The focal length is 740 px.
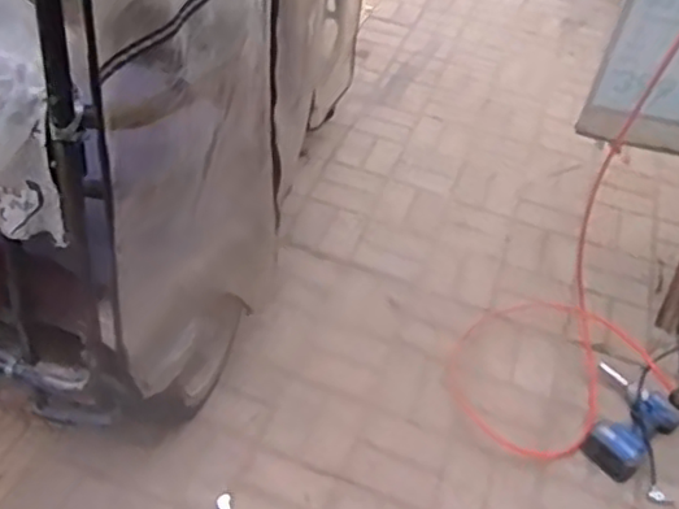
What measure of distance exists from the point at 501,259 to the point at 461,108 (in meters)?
0.732

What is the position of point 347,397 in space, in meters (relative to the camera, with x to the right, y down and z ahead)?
(0.014, 0.320, 1.712)

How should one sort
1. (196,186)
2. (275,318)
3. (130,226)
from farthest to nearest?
(275,318) → (196,186) → (130,226)

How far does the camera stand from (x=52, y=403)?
1.401m

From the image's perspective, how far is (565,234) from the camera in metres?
2.213

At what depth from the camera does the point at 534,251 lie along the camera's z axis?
2.132m

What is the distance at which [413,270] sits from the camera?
203.6 cm

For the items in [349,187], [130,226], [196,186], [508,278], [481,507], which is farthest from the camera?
[349,187]

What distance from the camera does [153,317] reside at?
4.206ft

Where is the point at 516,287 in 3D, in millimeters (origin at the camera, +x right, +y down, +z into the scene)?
(463, 82, 2009)

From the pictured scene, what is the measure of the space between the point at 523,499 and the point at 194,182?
0.967 m

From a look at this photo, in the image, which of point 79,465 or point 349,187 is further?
point 349,187

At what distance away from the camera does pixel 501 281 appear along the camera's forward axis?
2025mm

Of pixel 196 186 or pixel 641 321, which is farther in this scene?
pixel 641 321

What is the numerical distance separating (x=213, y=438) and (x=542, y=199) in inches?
49.17

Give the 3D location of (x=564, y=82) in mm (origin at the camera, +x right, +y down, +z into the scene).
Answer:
(820, -637, 2724)

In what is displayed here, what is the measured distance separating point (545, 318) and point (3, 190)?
1370 millimetres

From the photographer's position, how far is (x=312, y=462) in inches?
63.91

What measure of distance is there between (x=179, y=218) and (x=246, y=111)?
27.2 centimetres

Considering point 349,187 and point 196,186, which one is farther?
point 349,187

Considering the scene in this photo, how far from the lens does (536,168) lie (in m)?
2.394

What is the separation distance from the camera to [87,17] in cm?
80.9

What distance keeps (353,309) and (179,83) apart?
0.991 metres
